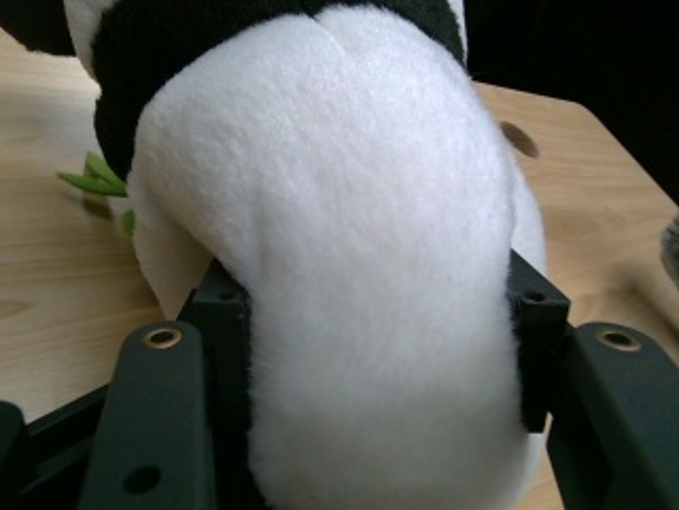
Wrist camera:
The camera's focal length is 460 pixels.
I want the depth gap: how far behind the plush at (x=361, y=245) is the spot at pixel (x=561, y=251)? Report lengths in centimetres. A rough figure will do. Number only. -> 29
What's the z-distance of the spot at pixel (x=115, y=298) from the camera? Report lengths in centimetres. A rough figure will do. Number only. -> 16
Verify: the spot at pixel (x=79, y=249) has smaller depth from the camera than the spot at pixel (x=584, y=168). -> yep
How far is it from the plush at (x=361, y=245) over to the spot at pixel (x=584, y=168)? Report lengths in centimetres. A rough figure will do. Number only. -> 51
Let me know whether the spot at pixel (x=397, y=417) is farther from the camera than 4 centimetres. -> yep
quick check: the spot at pixel (x=64, y=270) or the spot at pixel (x=370, y=179) closer to cam? -> spot at pixel (x=370, y=179)
Let me check the distance from the spot at pixel (x=561, y=251) to the spot at pixel (x=115, y=298). Report lengths in centimetres. A rough figure will do. Number only. -> 33
